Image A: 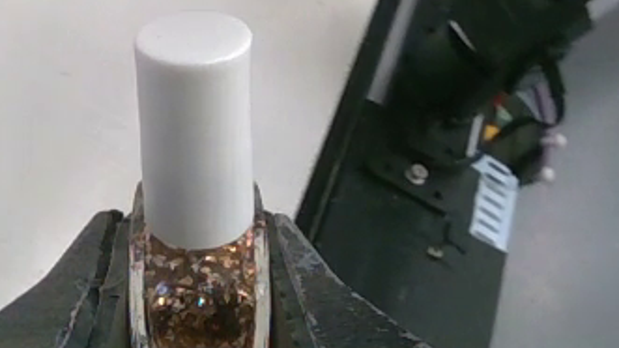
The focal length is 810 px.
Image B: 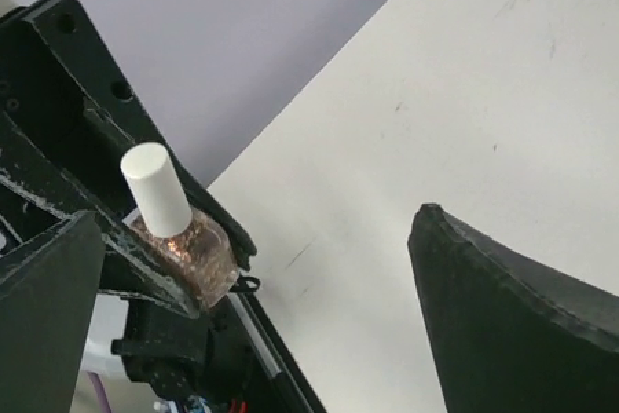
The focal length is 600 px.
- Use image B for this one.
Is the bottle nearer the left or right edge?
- Left.
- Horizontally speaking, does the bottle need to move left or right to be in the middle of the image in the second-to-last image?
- Right.
